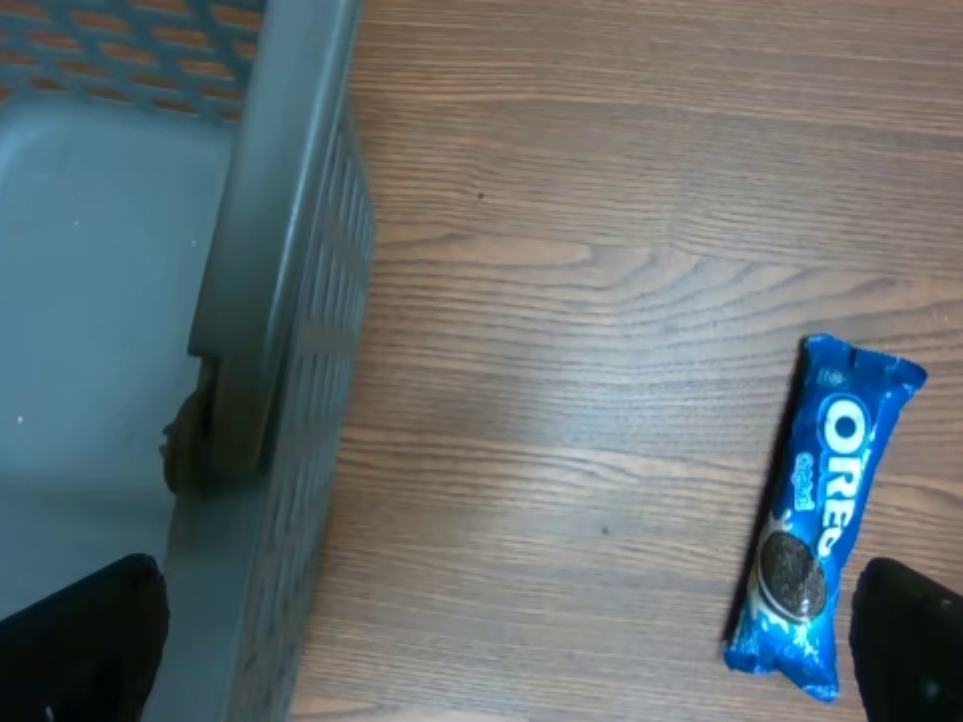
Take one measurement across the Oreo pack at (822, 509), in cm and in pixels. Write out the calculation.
True span ~ 18.7 cm
Edges: (778, 671), (867, 352)
Apparent span = sqrt((867 - 778)**2 + (671 - 352)**2) = 331 px
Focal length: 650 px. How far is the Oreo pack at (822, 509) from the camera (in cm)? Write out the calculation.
Distance = focal length * true span / apparent span = 650 * 18.7 / 331 = 36.7 cm
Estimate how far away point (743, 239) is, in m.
0.396
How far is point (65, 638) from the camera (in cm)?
7.4
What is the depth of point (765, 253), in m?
0.396
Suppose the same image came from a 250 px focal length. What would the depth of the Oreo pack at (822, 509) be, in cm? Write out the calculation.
Distance = focal length * true span / apparent span = 250 * 18.7 / 331 = 14.1 cm
